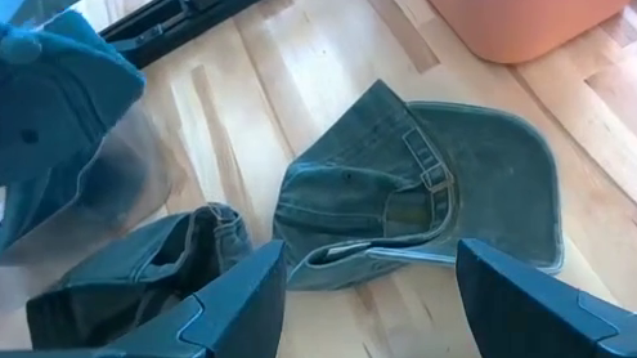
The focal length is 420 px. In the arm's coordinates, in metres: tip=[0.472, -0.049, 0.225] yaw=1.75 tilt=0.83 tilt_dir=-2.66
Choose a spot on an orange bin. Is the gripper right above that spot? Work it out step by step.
Orange bin: at (535, 1)
Going straight down, the gripper lands at: (452, 338)
Error right in the image: about 0.087 m
Error up in the image: about 0.213 m
Image right, in the arm's axes = (cos(yaw), sin(yaw)) = (cos(1.75), sin(1.75)) = (-0.178, 0.984)
Image up, in the arm's axes = (-sin(yaw), cos(yaw)) = (-0.984, -0.178)
Move = error right * image right + error up * image up = 0.087 * (-0.178, 0.984) + 0.213 * (-0.984, -0.178) = (-0.225, 0.048) m
Goal = tip + move = (0.472, -0.049) + (-0.225, 0.048) = (0.247, -0.001) m
Length of the move = sqrt((-0.225)^2 + 0.048^2) = 0.230 m
Lined up (within 0.02 m)? 0.230 >= 0.02, so no
